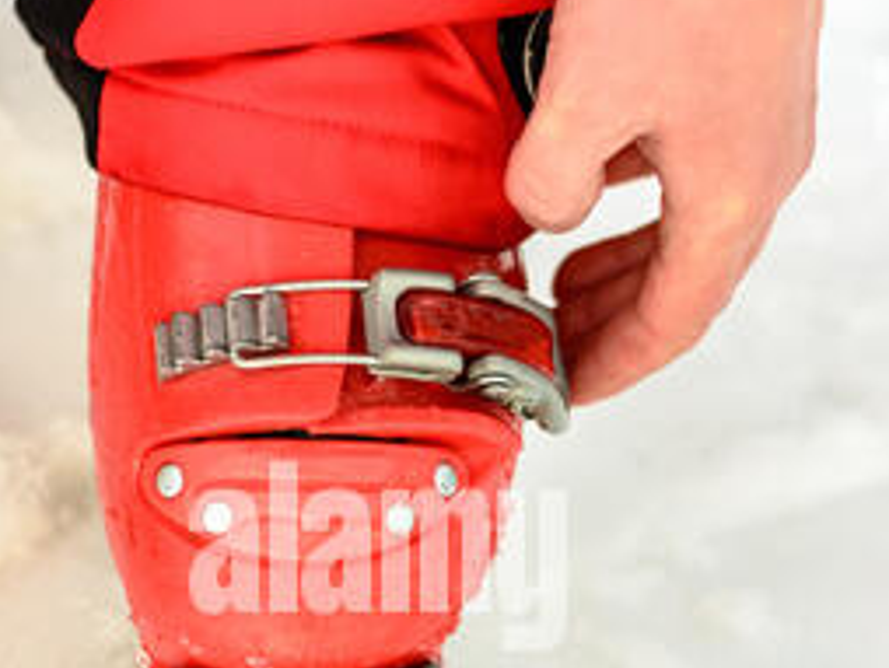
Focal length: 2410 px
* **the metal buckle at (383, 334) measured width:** 1 inch.
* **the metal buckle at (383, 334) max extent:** 4 inches.
